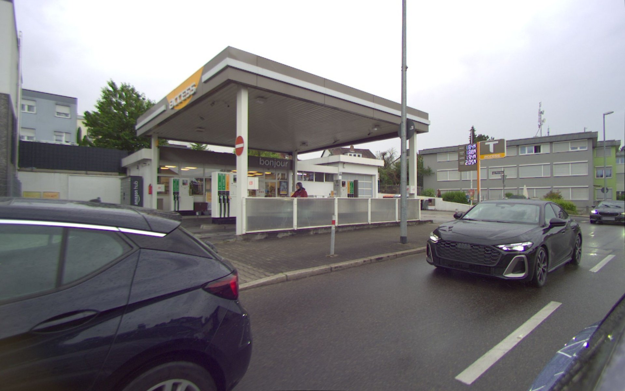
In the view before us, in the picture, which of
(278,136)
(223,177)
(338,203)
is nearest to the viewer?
(338,203)

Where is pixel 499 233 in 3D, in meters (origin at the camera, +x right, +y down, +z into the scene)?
(3.15, 0.66, 5.33)

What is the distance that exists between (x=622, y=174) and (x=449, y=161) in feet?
112

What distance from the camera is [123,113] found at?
2534cm

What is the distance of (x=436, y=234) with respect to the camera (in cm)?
622

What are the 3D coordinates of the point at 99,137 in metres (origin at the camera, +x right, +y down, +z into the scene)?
(-15.92, -3.97, 24.63)

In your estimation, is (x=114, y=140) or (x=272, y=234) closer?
(x=272, y=234)

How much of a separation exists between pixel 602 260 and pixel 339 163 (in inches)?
756

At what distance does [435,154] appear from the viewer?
183ft

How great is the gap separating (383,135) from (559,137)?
4034cm

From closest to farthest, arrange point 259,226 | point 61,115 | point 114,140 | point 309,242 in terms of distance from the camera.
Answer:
point 309,242 → point 259,226 → point 114,140 → point 61,115

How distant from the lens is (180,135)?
1741 cm

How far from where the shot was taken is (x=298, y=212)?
1059cm

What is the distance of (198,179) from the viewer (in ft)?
72.6

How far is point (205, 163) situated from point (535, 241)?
1727 centimetres

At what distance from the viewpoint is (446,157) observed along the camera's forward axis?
179 ft

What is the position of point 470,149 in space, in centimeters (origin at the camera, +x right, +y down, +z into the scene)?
(1154, -286, 2295)

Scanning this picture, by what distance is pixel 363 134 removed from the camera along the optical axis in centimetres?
1773

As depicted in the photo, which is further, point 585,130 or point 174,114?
point 585,130

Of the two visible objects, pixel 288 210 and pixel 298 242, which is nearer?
pixel 298 242

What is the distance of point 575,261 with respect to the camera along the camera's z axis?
725 centimetres

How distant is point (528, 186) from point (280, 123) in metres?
44.1

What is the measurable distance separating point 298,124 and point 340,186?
12.6 feet
